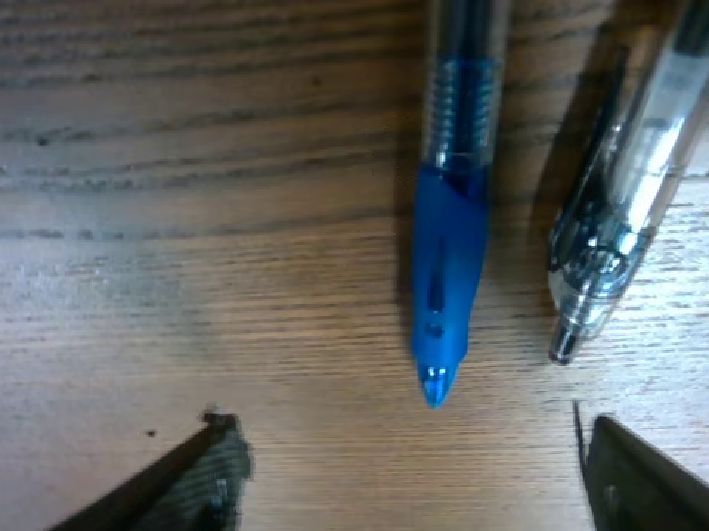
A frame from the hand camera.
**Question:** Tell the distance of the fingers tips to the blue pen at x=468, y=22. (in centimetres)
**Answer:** 7.4 centimetres

